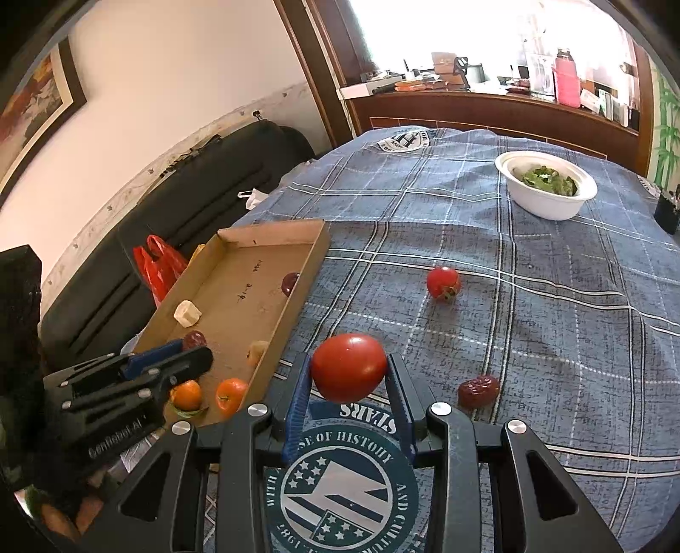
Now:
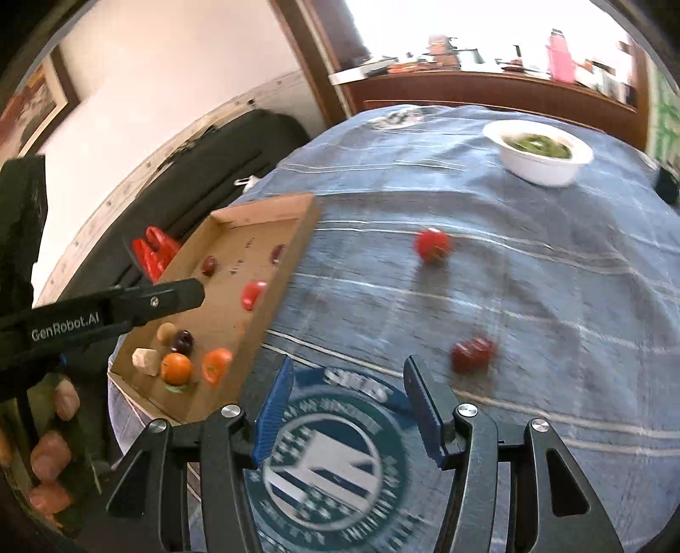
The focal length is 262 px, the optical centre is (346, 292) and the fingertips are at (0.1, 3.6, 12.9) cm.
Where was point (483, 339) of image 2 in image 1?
[489, 376]
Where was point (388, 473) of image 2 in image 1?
[400, 500]
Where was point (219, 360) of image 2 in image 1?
[231, 389]
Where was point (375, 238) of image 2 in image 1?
[385, 271]
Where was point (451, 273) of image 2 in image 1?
[460, 311]
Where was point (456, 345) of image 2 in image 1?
[463, 382]
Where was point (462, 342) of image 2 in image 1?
[469, 379]
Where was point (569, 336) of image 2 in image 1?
[568, 372]
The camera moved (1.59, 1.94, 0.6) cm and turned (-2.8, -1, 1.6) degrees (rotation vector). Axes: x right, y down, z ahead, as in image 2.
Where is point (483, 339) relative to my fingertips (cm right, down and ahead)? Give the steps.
Match in image 1: (489, 376)
Lens distortion: too large to triangulate
Depth by eye ≈ 15.6 cm
Right of the camera ≈ 9.1 cm
Down from the camera ≈ 3.1 cm
Offset = (right, down, depth) - fingertips = (9.1, 3.1, 15.6) - (0.1, 3.6, 12.9) = (9.0, -0.5, 2.7) cm
Between the fingers? no
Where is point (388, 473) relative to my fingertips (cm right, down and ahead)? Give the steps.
Match in image 1: (400, 500)
Lens distortion: too large to triangulate
Depth by eye ≈ 13.3 cm
Right of the camera ≈ 2.6 cm
Down from the camera ≈ 11.2 cm
Offset = (right, down, depth) - fingertips = (2.6, 11.2, 13.3) - (0.1, 3.6, 12.9) = (2.5, 7.6, 0.4) cm
Between the fingers? no
